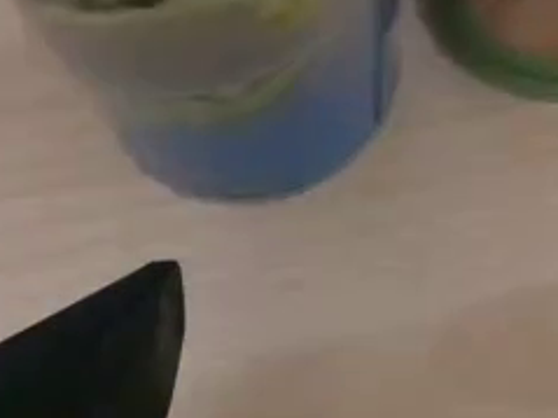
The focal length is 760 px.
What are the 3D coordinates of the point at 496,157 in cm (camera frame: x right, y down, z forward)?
(4.9, -1.1, 16.5)

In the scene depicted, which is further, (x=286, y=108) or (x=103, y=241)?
(x=103, y=241)

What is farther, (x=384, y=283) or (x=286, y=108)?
(x=384, y=283)

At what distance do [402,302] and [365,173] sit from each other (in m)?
0.029

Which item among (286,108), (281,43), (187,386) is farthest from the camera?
(187,386)

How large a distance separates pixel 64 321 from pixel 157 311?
1.2 cm

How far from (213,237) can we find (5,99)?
0.194ft

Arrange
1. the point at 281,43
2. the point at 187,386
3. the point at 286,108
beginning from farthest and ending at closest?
the point at 187,386
the point at 286,108
the point at 281,43

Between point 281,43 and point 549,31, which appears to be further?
point 549,31

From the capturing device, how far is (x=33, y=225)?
6.71 inches

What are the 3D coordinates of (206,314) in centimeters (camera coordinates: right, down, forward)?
(-1.4, 2.1, 16.1)

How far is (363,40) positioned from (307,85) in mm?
12

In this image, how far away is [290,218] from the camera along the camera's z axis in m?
0.166

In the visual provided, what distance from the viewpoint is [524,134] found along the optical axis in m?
0.166

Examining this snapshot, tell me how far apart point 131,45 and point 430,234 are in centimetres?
8.3

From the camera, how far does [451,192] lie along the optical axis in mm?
164

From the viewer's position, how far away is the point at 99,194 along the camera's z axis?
0.171 m

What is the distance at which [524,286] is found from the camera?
15.7cm

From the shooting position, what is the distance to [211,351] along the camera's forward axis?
0.159 metres

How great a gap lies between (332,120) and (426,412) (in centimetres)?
6.1

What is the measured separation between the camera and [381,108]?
0.524 feet

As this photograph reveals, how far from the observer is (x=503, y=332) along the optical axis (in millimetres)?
154

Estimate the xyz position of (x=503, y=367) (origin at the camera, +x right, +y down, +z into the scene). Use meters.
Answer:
(0.046, 0.032, 0.152)
